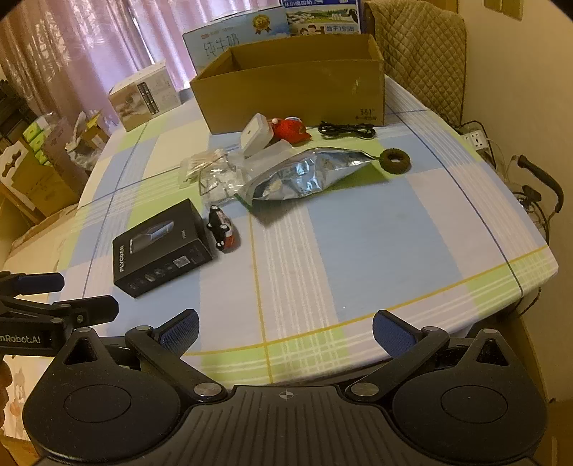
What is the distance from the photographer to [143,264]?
11.18 inches

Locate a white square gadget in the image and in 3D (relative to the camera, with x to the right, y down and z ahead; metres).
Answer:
[255, 136], at (-0.048, -0.175, 0.392)

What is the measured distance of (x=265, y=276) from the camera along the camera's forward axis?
0.298 metres

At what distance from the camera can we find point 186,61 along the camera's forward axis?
1.250 meters

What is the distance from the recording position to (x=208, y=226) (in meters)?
0.333

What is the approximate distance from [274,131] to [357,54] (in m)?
0.300

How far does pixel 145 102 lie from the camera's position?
1.922ft

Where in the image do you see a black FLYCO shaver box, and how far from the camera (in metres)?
(162,248), 0.291 metres

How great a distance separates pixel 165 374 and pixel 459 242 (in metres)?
0.322

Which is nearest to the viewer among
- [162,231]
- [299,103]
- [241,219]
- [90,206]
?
[162,231]

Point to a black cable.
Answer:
[346, 130]

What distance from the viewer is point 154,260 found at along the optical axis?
0.932ft

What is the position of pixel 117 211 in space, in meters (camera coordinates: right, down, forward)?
(-0.319, -0.069, 0.432)

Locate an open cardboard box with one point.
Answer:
[293,85]

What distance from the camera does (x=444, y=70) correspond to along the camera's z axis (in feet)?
2.272

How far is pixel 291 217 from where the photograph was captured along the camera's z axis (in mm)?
341

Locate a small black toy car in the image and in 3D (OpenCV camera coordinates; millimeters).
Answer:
(222,229), at (-75, -22, 311)

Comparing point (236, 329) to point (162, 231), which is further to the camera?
point (162, 231)

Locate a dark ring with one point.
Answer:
[395,161]

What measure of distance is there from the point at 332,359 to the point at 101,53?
1.894m

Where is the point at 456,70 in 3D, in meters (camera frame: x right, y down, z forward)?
(0.640, -0.669, 0.686)

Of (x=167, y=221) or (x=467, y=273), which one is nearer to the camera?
(x=467, y=273)

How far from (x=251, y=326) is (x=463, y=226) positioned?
0.919 feet
